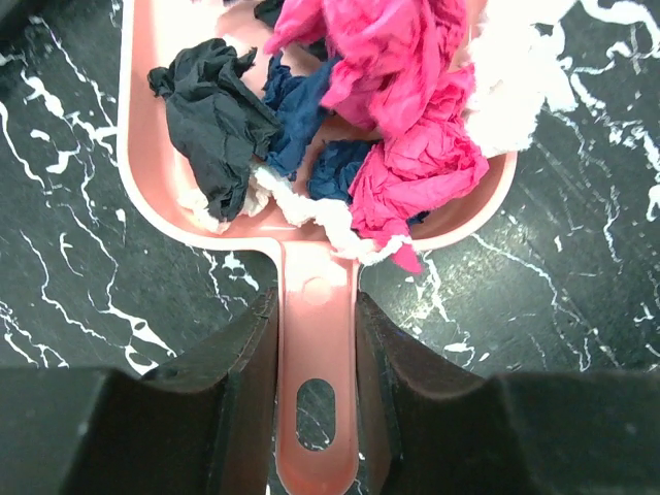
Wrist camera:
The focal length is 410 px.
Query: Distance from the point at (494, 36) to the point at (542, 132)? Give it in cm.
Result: 12.6 centimeters or so.
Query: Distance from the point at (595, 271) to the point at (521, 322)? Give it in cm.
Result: 5.2 centimeters or so.
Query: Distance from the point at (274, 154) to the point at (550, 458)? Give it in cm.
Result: 11.8 centimeters or so.
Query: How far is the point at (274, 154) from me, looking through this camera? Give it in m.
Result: I'd estimate 0.133 meters.
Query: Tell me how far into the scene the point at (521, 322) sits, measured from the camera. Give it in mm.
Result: The camera is 231 millimeters from the point at (521, 322).
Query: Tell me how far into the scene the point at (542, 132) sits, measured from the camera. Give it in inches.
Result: Roughly 9.0 inches.
